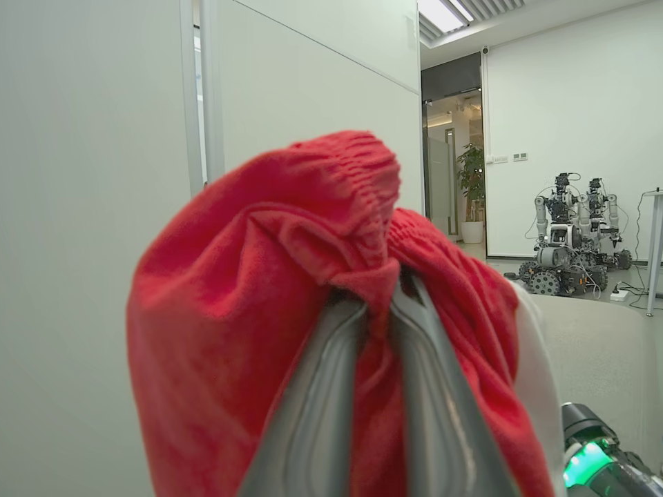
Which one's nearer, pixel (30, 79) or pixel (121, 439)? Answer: pixel (30, 79)
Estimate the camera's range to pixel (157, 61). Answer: 70.7 cm
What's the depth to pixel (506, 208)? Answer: 384.0 cm
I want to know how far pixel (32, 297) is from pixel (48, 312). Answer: 3.5 cm
